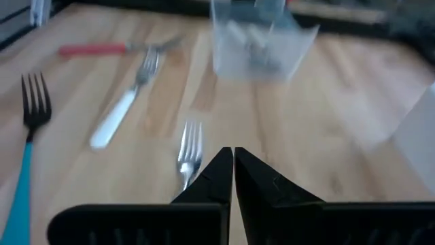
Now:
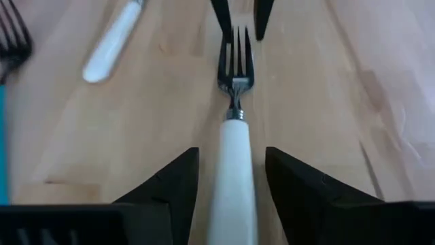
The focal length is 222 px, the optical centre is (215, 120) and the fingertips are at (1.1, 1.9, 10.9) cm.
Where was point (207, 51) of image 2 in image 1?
[176, 135]
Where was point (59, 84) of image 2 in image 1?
[69, 148]
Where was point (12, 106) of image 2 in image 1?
[33, 160]
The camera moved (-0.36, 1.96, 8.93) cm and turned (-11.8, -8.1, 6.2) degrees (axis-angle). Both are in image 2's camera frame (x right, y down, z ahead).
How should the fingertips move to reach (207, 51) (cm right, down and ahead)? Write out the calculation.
Match in image 1: (176, 135)
Lens distortion: small
Without the rotation = (176, 135) rotated by (11.8, 8.1, -6.2) degrees = (207, 92)
Disparity in y = 92 − 51 = 41 px
Pixels from centre = 92 − 120 = -28 px
Depth = (focal length × move down − pixels from centre × move ahead) ÷ disparity = (222 × 1.96 − (-28) × 8.93) ÷ 41 = (435.12 − (-250.04)) ÷ 41 = 685.16 ÷ 41 = 16.7 cm
Right of the camera = (x − centre x) × depth ÷ focal length = (207 − 215) × 16.7 ÷ 222 = -0.6 cm
Down from the camera = (y − centre y) × depth ÷ focal length = (51 − 120) × 16.7 ÷ 222 = -5.2 cm
From the fingertips = (right, down, depth) − fingertips = (-0.6, -5.2, 16.7) − (1.1, 1.9, 10.9) = (-1.7, -7.1, 5.8) cm
Between the fingers? no
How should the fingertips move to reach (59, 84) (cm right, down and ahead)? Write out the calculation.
Match in image 1: (69, 148)
Lens distortion: small
Without the rotation = (69, 148) rotated by (11.8, 8.1, -6.2) degrees = (113, 114)
Disparity in x = 113 − 59 = 54 px
Pixels from centre = 113 − 215 = -102 px
Depth = (focal length × move right − pixels from centre × move ahead) ÷ disparity = (222 × (-0.36) − (-102) × 8.93) ÷ 54 = (-79.92 − (-910.86)) ÷ 54 = 830.94 ÷ 54 = 15.4 cm
Right of the camera ≈ -11.0 cm
Down from the camera ≈ -2.5 cm
From the fingertips = (right, down, depth) − fingertips = (-11.0, -2.5, 15.4) − (1.1, 1.9, 10.9) = (-12.1, -4.4, 4.5) cm
Between the fingers? no
